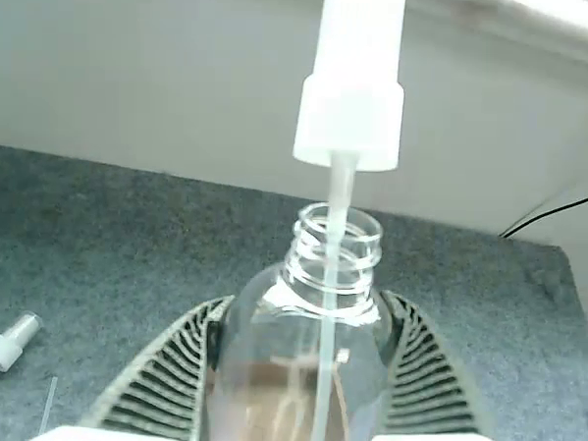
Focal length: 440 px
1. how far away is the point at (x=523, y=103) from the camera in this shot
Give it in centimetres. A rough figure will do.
39 centimetres from the camera.
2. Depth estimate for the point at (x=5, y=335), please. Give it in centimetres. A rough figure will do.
Depth: 33 centimetres.
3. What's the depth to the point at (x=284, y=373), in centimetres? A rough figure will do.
It's about 10 centimetres away.
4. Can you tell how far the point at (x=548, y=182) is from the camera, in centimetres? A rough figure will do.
Maybe 47 centimetres.
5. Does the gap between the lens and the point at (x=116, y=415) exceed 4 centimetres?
yes
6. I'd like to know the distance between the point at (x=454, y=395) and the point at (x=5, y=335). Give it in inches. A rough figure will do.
I'd say 14 inches.
